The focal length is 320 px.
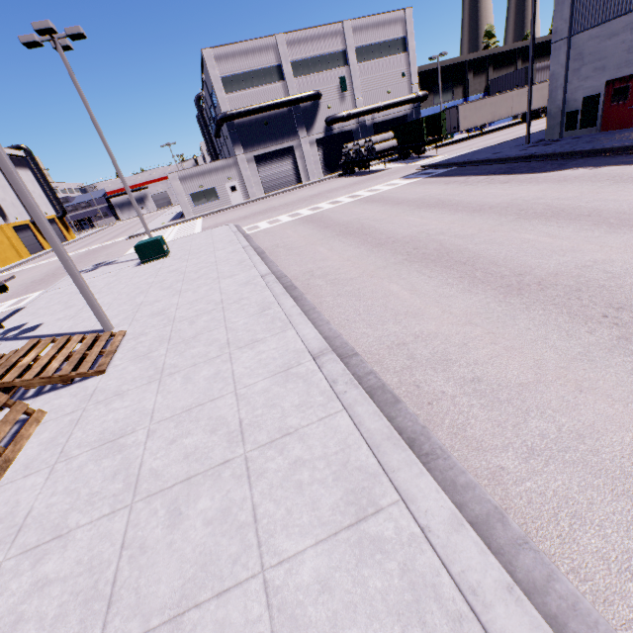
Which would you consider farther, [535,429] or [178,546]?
[535,429]

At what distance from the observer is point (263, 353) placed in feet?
17.8

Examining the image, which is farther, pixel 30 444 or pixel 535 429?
pixel 30 444

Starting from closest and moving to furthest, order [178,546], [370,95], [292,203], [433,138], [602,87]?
[178,546], [602,87], [292,203], [433,138], [370,95]

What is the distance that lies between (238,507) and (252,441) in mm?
784

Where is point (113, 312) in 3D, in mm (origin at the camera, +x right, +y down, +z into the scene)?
(-6407, -140, 9977)

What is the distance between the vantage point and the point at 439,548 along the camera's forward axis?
2.31 metres

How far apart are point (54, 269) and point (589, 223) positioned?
113 feet

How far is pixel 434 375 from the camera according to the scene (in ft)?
14.2

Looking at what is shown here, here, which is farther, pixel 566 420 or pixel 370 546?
pixel 566 420

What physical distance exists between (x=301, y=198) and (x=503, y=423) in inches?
1078

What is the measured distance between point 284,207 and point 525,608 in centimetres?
2591

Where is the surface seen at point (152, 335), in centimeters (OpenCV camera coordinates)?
(-383, 45, 740)

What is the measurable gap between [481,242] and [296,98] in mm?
36421

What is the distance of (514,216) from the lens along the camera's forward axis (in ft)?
30.7

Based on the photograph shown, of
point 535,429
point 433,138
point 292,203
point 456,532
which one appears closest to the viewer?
point 456,532

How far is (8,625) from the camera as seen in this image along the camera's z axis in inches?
102

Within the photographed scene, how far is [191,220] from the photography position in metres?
35.7

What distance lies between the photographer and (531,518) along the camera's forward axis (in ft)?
8.46

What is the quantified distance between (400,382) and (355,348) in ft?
3.80

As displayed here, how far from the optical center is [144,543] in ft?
9.62

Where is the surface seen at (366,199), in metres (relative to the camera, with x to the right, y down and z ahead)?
(2.95, -6.93, 18.72)

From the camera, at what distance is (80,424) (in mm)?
4902
